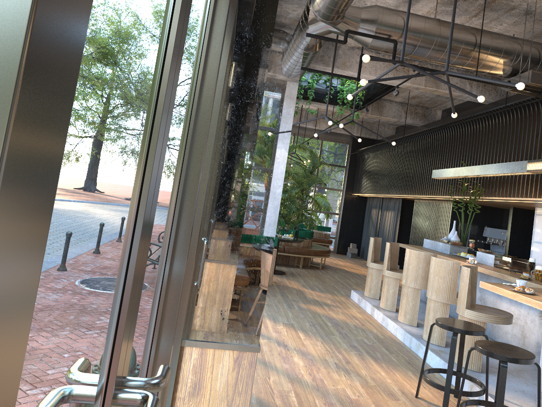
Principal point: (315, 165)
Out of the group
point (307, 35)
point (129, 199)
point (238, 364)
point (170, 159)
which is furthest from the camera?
point (307, 35)

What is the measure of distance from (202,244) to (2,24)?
2.26 metres

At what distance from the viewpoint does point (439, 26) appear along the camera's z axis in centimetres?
572

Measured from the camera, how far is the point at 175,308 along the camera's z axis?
1.56m

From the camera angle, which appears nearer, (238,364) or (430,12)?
(238,364)

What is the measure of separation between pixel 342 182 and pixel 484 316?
11.6 meters

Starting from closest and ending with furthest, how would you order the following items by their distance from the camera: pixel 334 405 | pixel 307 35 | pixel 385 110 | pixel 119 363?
pixel 119 363, pixel 334 405, pixel 307 35, pixel 385 110

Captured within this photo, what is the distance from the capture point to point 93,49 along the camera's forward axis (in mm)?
456

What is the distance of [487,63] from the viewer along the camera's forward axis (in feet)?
19.4

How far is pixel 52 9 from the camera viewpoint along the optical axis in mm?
206

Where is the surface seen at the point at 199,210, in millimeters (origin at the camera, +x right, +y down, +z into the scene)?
(-570, 216, 2300)

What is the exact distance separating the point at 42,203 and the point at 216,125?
2.15 meters

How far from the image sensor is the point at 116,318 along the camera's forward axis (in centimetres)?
80

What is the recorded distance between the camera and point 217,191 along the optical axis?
7.83 ft

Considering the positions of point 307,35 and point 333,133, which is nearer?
point 307,35

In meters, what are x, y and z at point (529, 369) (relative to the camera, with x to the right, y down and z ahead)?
(2.24, 2.13, 4.92)

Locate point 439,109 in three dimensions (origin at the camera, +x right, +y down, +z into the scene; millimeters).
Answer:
(3237, -1475, 12301)

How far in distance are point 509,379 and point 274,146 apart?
11.9 feet

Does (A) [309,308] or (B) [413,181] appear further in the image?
(B) [413,181]

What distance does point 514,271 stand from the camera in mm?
5838

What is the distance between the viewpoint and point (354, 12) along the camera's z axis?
559 cm

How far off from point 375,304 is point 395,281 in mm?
598

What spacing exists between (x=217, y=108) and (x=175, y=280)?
3.35ft
